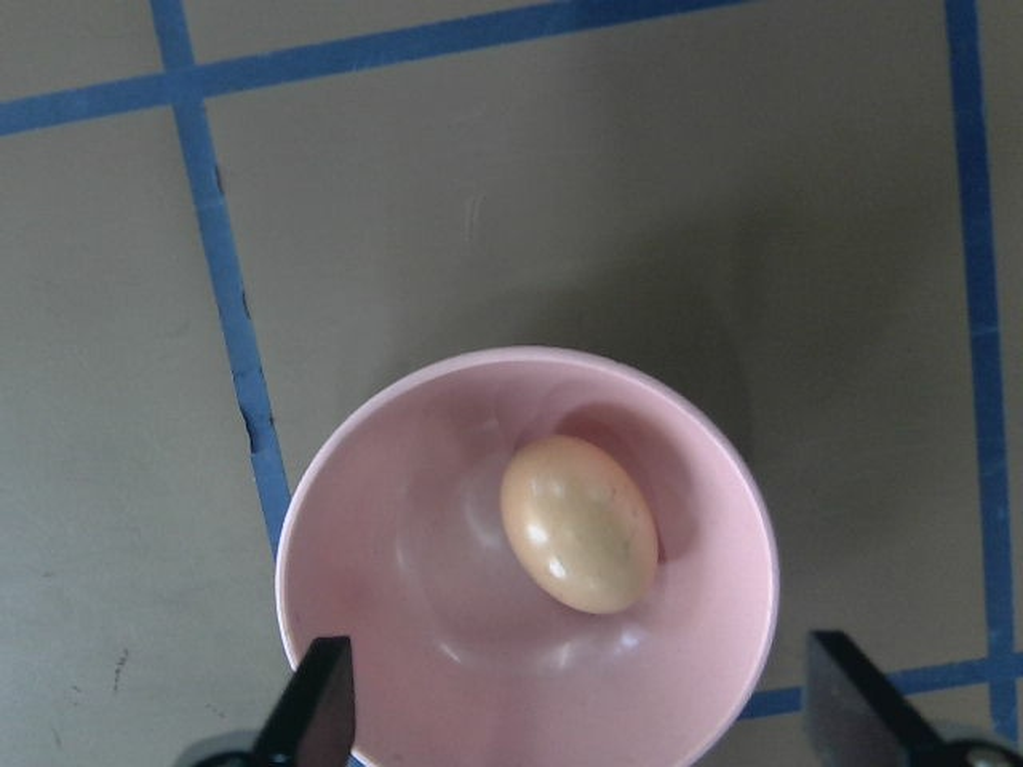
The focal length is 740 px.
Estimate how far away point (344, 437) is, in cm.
19.0
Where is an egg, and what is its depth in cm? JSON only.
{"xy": [579, 524], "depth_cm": 21.2}
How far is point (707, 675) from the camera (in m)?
0.216
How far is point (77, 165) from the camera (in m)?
0.231
